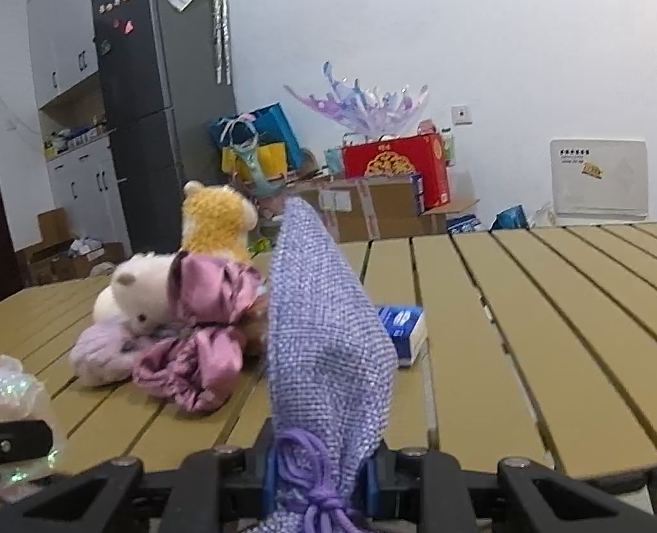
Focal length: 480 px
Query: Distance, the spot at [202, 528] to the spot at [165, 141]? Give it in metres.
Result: roughly 2.41 metres
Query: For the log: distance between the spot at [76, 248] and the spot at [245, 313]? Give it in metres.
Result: roughly 3.20 metres
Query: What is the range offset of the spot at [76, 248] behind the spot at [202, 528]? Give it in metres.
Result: roughly 2.96 metres
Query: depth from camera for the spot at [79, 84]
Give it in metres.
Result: roughly 2.85 metres
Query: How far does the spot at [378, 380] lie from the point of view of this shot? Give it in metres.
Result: roughly 0.12 metres
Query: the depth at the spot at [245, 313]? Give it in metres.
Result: roughly 0.33 metres
